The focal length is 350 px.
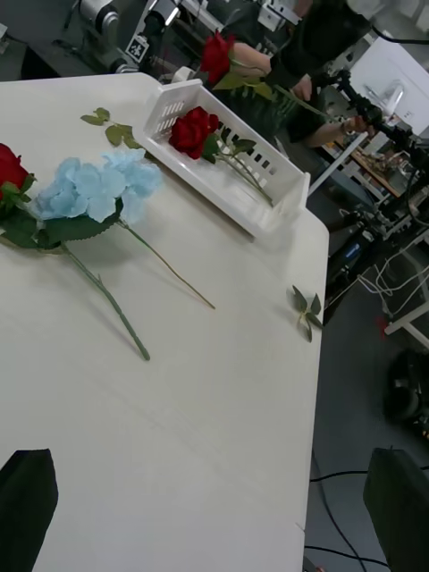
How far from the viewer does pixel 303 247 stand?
2.908ft

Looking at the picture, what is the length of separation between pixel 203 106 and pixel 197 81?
0.203 ft

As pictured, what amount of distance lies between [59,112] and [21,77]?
1.78 m

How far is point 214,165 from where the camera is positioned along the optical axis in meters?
0.84

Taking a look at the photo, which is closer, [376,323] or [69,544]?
[69,544]

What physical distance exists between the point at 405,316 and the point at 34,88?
9.031 feet

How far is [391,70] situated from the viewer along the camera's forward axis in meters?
2.51

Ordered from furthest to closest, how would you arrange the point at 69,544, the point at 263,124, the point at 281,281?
the point at 263,124
the point at 281,281
the point at 69,544

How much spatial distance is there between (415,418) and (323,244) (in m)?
1.56

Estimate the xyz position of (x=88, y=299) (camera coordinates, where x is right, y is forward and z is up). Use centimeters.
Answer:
(-14.9, 41.9, -1.6)

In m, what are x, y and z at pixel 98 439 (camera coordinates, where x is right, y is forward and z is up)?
(-0.108, 0.330, -0.145)

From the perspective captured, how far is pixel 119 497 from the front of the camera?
1.019 feet

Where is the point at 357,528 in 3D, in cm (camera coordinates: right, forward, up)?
(58.5, 140.3, -98.4)

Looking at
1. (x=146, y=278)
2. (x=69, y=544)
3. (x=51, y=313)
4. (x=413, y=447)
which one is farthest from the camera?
(x=413, y=447)

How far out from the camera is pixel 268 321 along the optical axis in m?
0.61

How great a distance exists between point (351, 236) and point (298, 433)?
94.9cm

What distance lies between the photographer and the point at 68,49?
2.16 m

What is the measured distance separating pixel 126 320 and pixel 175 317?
80 mm

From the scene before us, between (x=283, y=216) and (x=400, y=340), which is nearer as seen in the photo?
(x=283, y=216)

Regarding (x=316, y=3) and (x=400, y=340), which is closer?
(x=316, y=3)

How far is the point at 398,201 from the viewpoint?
3.911 ft

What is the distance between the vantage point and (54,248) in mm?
432

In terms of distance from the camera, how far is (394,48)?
96.88 inches
